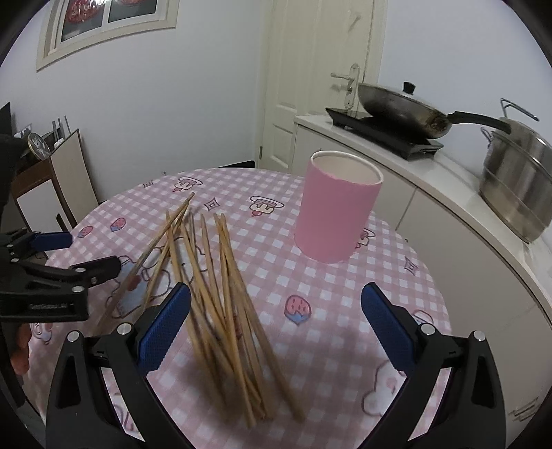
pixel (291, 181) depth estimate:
39.0cm
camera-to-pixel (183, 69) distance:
105.2cm
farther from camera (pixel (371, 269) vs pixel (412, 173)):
pixel (412, 173)
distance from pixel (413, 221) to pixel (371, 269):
22.0cm
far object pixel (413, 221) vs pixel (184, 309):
pixel (413, 221)
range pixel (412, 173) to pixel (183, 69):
147.2cm
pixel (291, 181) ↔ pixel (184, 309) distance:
32.4cm
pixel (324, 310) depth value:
19.6cm
